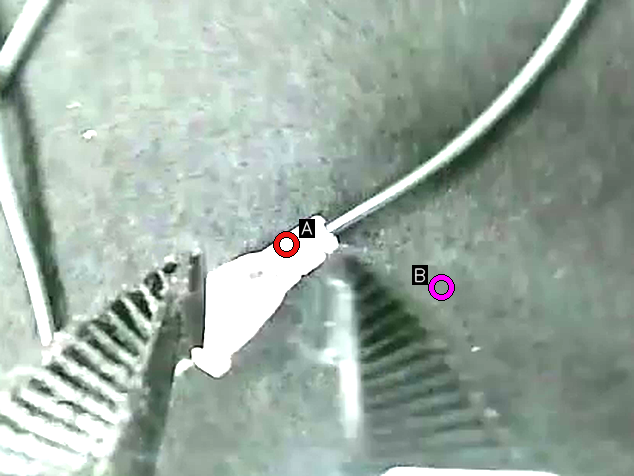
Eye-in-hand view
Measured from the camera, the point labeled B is 15.2 cm away.
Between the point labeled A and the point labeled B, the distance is 3.5 cm.
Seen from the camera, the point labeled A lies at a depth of 15.8 cm.
